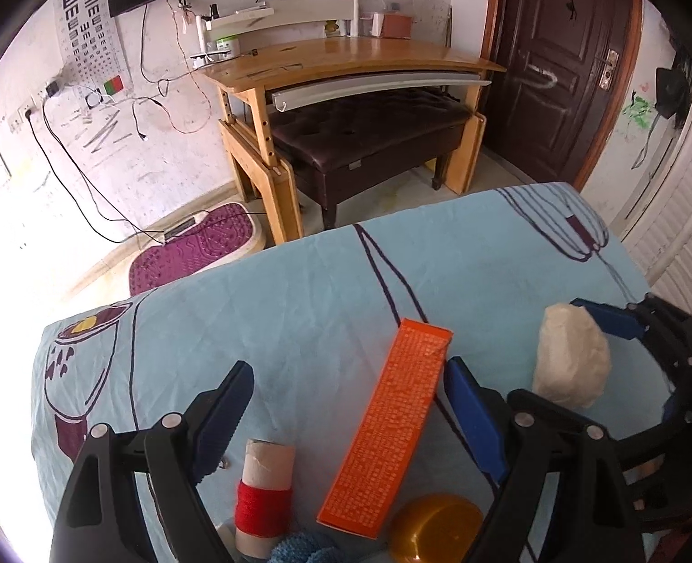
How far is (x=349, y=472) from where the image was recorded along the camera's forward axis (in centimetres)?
8.4

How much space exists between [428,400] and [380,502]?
0.04m

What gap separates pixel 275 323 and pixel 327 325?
27 mm

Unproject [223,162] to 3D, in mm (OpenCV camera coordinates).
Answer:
(-604, -593, 1198)

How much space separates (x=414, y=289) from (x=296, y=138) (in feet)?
2.65

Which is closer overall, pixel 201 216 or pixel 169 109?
pixel 169 109

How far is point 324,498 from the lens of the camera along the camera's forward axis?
9.5 centimetres

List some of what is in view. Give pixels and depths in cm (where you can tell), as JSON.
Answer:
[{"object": "yellow dome-shaped lid", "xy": [436, 531]}, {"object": "blue patterned tablecloth", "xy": [300, 299], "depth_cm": 14.8}, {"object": "long orange carton", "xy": [386, 427], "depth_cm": 9.3}]

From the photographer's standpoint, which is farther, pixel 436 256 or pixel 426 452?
pixel 436 256

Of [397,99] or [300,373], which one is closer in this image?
[300,373]

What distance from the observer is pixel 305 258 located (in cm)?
16.4

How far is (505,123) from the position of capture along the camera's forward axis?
138.1 cm

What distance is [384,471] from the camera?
0.08 meters

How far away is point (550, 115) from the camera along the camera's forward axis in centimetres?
107.5

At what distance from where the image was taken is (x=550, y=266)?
0.539ft

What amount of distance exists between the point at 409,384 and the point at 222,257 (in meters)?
1.00

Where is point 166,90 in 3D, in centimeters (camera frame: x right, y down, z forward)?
(-72.7, -78.7, 75.3)

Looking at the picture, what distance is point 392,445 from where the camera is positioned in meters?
0.09
